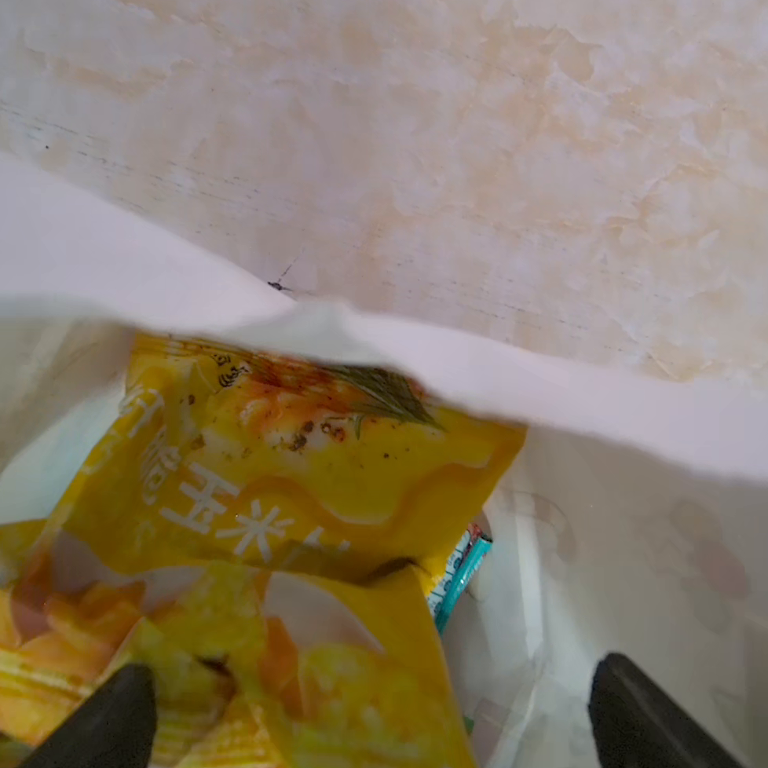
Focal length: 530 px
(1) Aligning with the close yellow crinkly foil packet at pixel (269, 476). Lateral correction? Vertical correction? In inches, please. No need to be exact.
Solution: Adjust 1in to the left and 0in up.
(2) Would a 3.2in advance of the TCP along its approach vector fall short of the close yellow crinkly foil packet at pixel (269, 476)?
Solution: no
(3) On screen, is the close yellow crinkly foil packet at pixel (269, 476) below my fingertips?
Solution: No.
